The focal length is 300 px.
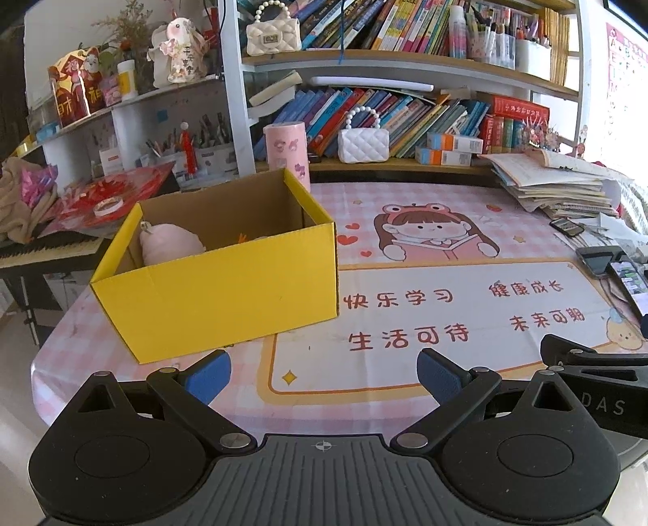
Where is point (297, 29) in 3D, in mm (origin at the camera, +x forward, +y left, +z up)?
(505, 63, 562)

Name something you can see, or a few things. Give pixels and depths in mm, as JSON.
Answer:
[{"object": "yellow cardboard box", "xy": [227, 295], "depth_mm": 275}, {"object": "pink plush toy", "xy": [170, 243], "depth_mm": 348}]

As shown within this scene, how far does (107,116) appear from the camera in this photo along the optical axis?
82.7 centimetres

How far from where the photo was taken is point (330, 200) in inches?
24.37

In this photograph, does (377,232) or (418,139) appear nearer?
(377,232)

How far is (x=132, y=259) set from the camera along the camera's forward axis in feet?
1.07

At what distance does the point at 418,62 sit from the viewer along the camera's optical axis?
23.40 inches

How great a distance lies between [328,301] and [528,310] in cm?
26.2

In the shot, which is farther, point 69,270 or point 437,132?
point 437,132

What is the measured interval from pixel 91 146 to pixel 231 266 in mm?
1221

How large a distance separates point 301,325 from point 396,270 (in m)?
0.16

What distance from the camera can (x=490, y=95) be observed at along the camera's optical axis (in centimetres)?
66.6

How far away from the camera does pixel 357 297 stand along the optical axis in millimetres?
371

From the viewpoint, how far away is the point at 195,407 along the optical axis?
0.07m

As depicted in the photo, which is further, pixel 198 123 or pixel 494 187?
pixel 198 123

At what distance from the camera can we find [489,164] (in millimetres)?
690

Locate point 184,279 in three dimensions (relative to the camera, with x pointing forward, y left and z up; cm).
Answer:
(24.9, 12.5, 0.0)

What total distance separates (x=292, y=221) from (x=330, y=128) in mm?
390
